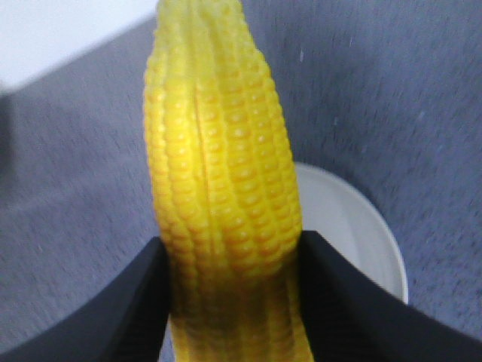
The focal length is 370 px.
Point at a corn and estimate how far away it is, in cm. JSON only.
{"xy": [221, 166], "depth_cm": 9.7}
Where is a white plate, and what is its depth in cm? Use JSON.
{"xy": [337, 211], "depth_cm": 31.4}
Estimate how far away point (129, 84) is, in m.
0.456
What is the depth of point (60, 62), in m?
0.518
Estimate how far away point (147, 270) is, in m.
0.093
